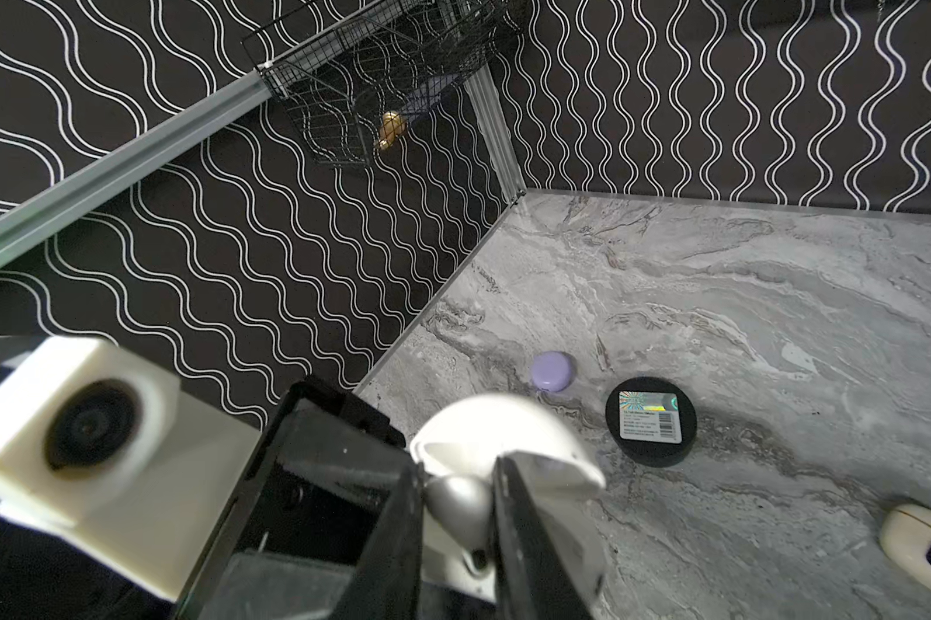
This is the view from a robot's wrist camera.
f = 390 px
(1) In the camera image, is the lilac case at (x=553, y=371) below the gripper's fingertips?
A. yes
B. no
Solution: B
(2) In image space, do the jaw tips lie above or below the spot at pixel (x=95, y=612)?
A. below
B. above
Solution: B
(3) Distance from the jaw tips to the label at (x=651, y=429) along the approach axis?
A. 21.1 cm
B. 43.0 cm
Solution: A
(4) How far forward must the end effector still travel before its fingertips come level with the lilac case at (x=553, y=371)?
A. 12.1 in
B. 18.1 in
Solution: A
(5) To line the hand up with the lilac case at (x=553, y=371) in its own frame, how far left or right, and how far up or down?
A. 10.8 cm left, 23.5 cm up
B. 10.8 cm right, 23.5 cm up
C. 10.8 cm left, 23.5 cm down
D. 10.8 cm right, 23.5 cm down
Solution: D
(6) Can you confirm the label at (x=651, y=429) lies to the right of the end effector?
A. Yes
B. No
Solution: A
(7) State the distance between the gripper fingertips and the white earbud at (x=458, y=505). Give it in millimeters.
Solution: 9 mm
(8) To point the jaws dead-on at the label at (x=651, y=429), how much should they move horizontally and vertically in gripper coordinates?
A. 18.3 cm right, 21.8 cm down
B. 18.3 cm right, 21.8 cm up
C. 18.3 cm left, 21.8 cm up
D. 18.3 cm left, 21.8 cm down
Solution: A
